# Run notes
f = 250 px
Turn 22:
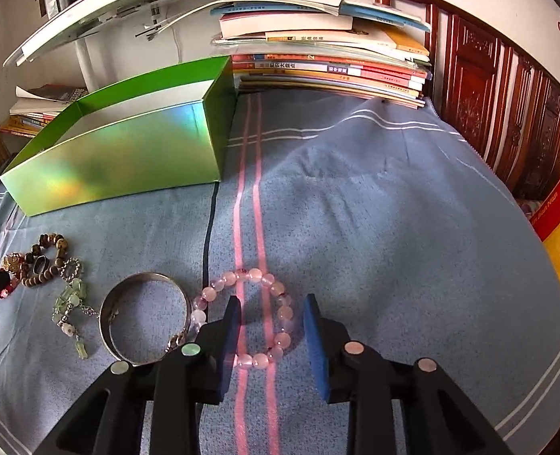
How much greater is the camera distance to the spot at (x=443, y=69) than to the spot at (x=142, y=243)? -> Approx. 277 millimetres
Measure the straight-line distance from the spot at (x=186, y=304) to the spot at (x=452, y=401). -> Approx. 133 millimetres
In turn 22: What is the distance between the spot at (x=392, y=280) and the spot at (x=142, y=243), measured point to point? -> Approx. 171 millimetres
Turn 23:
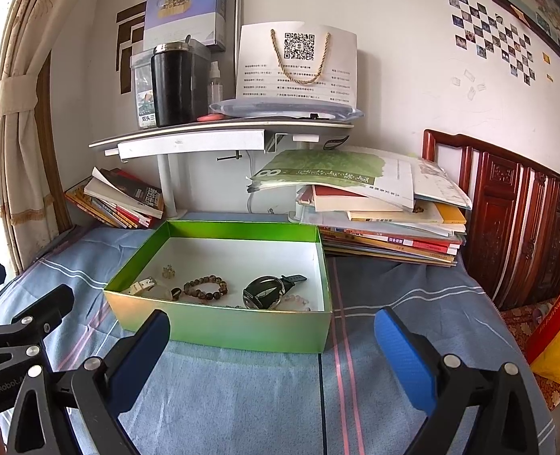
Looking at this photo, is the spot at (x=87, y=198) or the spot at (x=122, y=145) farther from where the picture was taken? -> The spot at (x=87, y=198)
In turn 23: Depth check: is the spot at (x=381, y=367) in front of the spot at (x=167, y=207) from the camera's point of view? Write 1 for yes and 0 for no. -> 1
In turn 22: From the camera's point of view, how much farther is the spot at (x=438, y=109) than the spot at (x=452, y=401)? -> Approx. 468 millimetres
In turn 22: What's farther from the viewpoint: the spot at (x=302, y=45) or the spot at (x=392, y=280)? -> The spot at (x=302, y=45)
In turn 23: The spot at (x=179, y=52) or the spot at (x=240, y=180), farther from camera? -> The spot at (x=240, y=180)
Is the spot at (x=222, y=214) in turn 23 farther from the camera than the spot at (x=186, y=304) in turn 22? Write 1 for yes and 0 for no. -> 1
